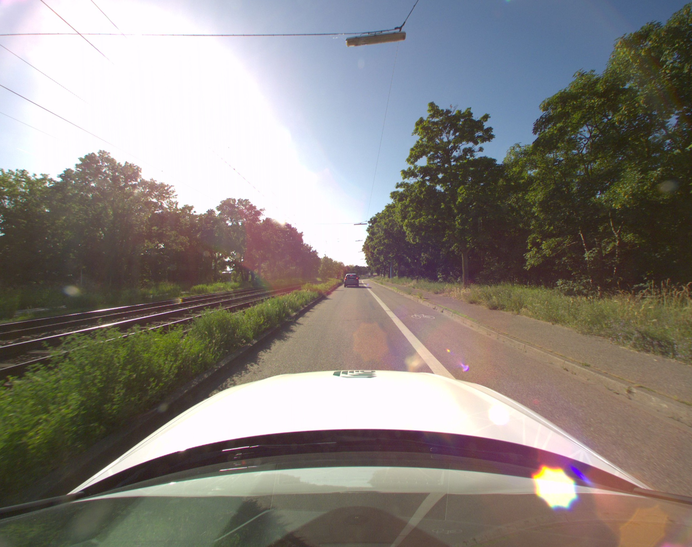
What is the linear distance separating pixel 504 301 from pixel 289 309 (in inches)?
305

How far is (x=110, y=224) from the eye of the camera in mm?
25628

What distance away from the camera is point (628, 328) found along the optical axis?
497cm

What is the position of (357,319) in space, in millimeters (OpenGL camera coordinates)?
(225, -1533, -8451)

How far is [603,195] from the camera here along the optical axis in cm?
859

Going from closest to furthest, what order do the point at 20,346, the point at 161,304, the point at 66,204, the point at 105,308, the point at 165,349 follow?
the point at 165,349, the point at 20,346, the point at 105,308, the point at 161,304, the point at 66,204

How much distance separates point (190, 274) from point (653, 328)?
43.7 metres

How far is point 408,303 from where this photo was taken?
43.3 ft

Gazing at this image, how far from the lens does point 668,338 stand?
176 inches

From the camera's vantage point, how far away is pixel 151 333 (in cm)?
334

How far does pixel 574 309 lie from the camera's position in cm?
679

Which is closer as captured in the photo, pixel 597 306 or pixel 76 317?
pixel 597 306

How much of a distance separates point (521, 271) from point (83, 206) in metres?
42.2

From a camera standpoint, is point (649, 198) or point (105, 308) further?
point (105, 308)

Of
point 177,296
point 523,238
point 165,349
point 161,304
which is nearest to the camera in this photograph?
point 165,349

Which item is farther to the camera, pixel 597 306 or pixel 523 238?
pixel 523 238

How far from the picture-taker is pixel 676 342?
4119 mm

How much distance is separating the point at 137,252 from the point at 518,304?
115 feet

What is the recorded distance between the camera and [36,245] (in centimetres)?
2228

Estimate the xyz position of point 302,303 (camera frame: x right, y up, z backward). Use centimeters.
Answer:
(-204, -132, -1102)

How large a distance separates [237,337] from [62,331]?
4305 mm

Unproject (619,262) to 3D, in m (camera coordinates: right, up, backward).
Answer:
(12.25, 0.44, -11.80)

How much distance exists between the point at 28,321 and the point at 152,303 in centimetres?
391
